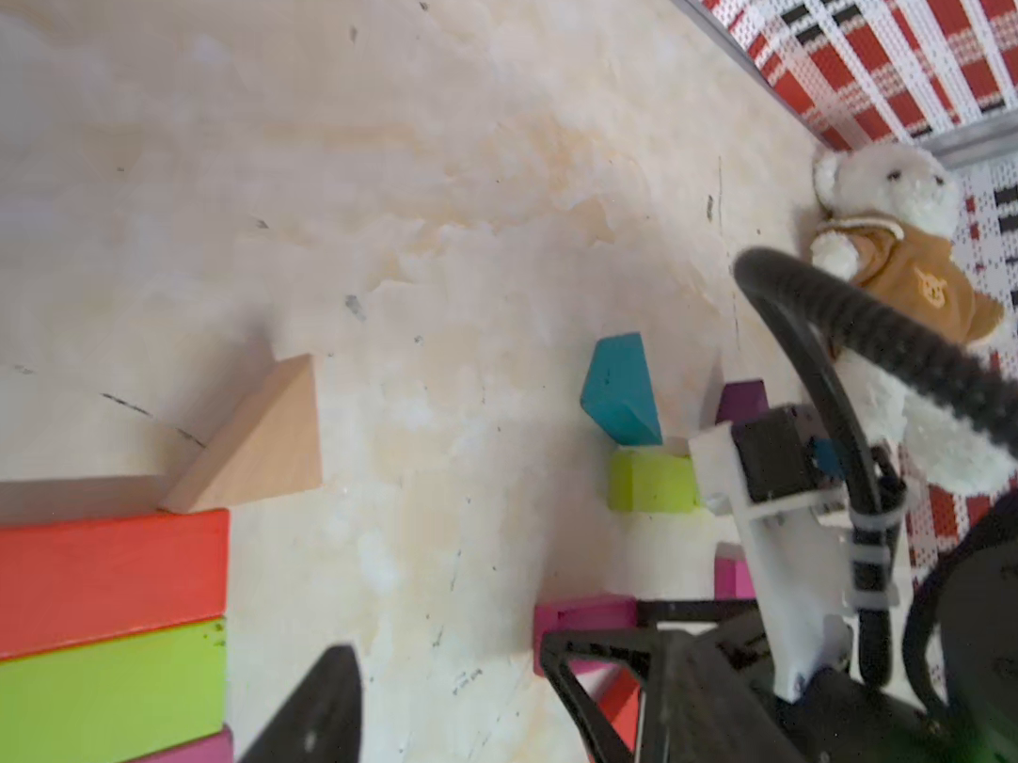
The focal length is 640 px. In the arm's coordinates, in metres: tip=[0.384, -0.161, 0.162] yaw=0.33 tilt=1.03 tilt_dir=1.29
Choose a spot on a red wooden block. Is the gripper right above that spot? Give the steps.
Red wooden block: at (74, 581)
Where the gripper would land: (201, 610)
Offset right in the image ≈ -0.034 m
Offset up in the image ≈ 0.009 m
Image right, in the arm's axes = (cos(yaw), sin(yaw)) = (cos(0.33), sin(0.33)) = (0.946, 0.324)
Image up, in the arm's axes = (-sin(yaw), cos(yaw)) = (-0.324, 0.946)
Move = offset right * image right + offset up * image up = -0.034 * (0.946, 0.324) + 0.009 * (-0.324, 0.946) = (-0.035, -0.003) m
Goal = tip + move = (0.384, -0.161) + (-0.035, -0.003) = (0.349, -0.164) m
Length of the move = sqrt((-0.035)^2 + (-0.003)^2) = 0.035 m
Lined up (within 0.02 m)? 0.035 >= 0.02, so no
